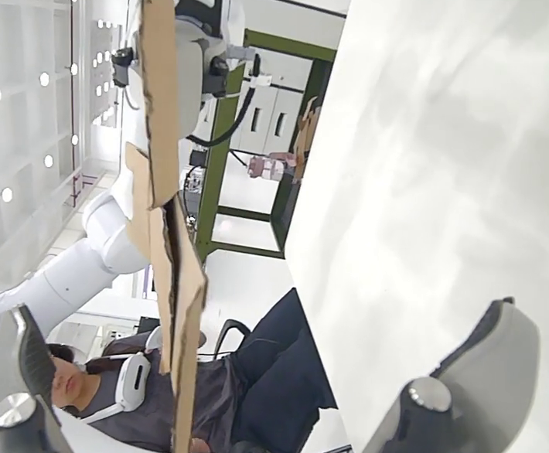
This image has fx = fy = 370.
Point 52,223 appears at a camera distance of six hundred fifty-eight centimetres.
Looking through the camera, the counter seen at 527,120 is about twenty-eight centimetres away.
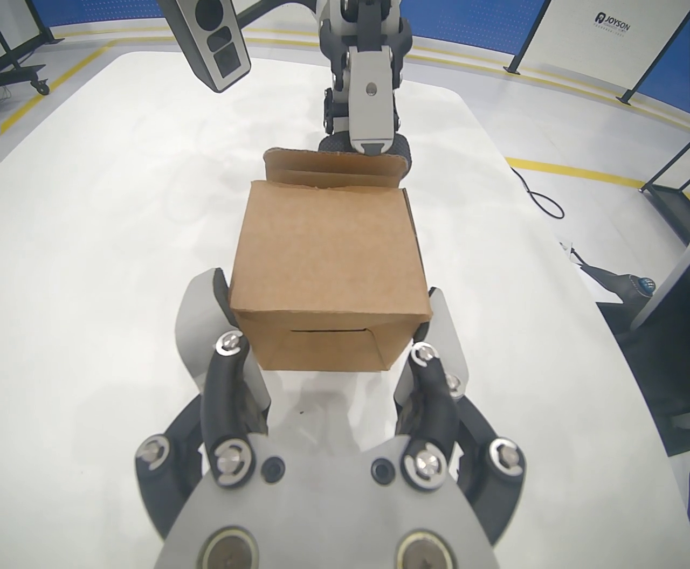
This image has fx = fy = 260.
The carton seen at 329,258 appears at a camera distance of eleven centimetres.
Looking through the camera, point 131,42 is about two hundred one centimetres away.
